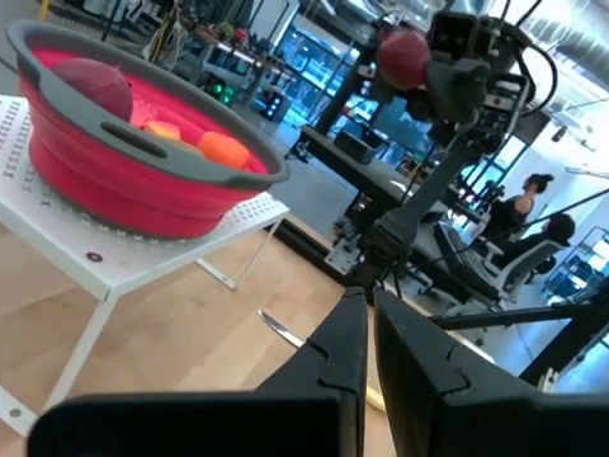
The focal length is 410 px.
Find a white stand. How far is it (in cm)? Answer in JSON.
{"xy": [112, 255], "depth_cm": 24.8}
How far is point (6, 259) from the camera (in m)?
0.379
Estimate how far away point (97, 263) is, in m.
0.235
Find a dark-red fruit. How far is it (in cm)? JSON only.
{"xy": [402, 57], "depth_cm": 35.3}
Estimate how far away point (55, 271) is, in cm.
40.2
